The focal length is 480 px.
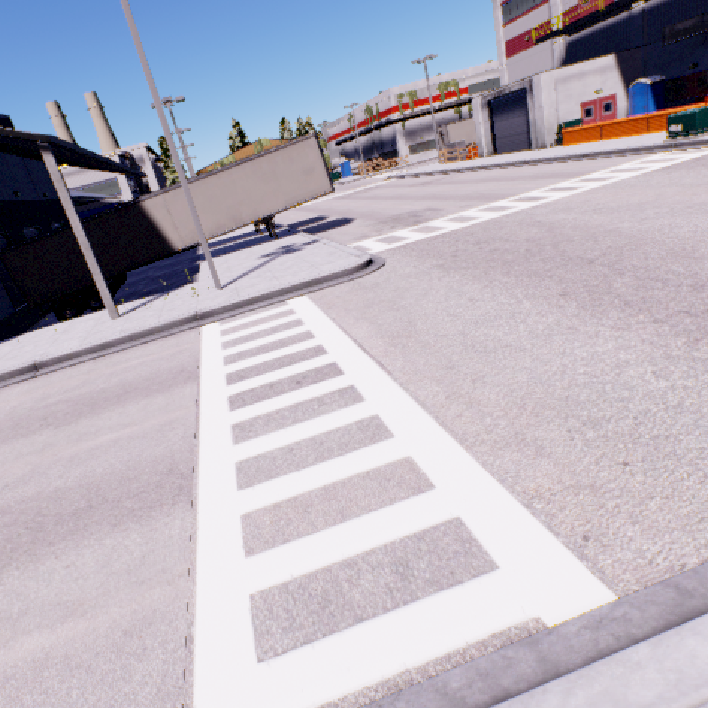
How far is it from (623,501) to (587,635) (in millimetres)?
1365

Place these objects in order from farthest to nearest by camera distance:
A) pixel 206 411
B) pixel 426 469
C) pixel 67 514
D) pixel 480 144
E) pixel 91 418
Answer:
pixel 480 144 → pixel 91 418 → pixel 206 411 → pixel 67 514 → pixel 426 469

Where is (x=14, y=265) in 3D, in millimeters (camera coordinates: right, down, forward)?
(-15196, -3979, 20000)

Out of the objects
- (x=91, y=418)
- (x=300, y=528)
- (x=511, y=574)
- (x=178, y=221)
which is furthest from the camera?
(x=178, y=221)

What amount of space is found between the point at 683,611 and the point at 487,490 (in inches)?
63.7

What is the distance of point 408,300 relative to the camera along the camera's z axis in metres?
10.3

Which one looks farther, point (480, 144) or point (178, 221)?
point (480, 144)

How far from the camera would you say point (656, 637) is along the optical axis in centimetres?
276

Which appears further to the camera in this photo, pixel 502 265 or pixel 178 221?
pixel 178 221

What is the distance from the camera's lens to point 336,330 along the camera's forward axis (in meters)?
9.51

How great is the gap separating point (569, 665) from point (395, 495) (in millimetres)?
1999

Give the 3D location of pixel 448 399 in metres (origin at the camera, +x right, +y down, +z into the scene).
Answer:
(1.16, 0.56, 6.12)

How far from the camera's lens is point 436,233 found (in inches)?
651

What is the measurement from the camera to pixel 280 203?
74.3ft

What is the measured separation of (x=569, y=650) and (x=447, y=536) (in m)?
1.21

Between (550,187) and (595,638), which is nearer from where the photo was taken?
(595,638)

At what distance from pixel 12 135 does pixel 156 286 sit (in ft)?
38.5

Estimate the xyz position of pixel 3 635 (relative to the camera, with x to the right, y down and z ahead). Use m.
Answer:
(-3.06, 2.45, 3.94)

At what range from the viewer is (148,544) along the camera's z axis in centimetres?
468

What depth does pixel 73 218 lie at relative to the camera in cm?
1328

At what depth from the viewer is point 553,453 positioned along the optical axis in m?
4.78

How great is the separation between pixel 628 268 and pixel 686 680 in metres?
8.01

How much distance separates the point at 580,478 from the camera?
439 cm
